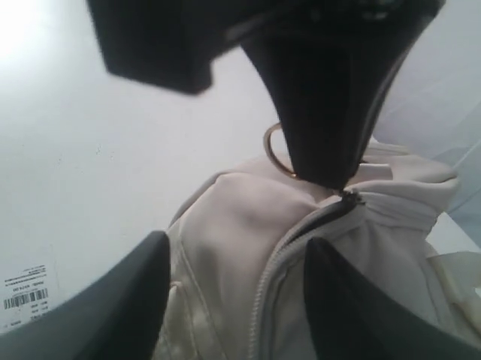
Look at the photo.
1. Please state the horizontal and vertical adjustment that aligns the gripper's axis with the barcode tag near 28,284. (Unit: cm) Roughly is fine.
Left 16 cm, down 12 cm
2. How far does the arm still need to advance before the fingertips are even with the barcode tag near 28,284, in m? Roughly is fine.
0.15 m
